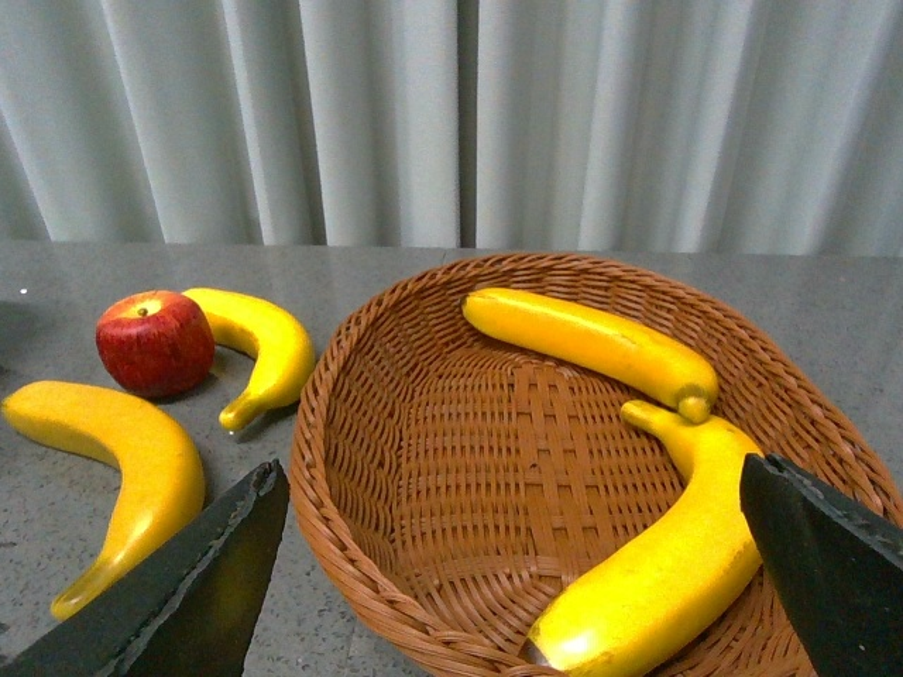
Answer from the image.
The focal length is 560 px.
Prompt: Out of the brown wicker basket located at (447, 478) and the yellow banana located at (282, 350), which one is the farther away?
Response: The yellow banana.

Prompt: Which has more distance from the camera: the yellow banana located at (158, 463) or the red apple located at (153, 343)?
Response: The red apple.

